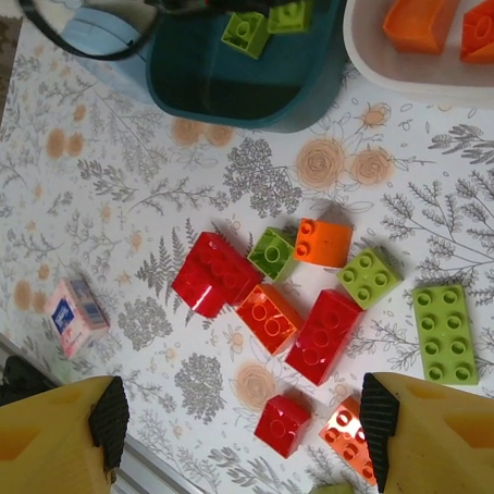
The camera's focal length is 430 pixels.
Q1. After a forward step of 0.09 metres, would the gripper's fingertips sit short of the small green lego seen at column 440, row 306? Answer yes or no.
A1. Yes.

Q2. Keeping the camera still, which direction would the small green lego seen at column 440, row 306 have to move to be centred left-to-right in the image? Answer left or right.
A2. Left.

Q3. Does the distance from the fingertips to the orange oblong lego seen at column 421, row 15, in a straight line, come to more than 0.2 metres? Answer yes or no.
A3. Yes.

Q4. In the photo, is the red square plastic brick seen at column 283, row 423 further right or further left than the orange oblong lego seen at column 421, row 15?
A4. Left.

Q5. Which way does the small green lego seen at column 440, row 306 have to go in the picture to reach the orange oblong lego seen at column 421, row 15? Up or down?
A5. Up.

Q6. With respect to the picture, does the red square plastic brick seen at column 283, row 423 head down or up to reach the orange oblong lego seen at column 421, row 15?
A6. Up.

